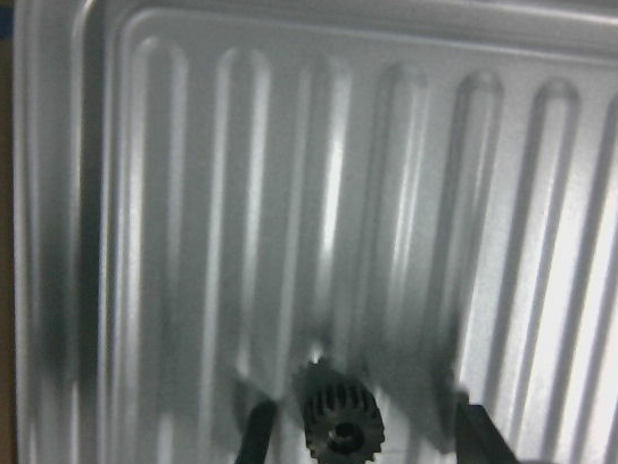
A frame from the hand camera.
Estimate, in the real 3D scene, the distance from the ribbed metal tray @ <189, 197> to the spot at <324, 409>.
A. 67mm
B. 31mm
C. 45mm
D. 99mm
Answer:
A
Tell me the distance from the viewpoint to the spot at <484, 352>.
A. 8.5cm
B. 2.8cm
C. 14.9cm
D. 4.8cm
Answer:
C
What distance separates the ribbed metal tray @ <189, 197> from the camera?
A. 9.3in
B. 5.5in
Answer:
B
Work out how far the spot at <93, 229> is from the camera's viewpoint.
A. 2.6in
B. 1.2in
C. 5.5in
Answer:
C
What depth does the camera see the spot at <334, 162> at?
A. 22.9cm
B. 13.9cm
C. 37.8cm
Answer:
B
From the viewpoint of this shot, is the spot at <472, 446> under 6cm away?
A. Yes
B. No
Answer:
B
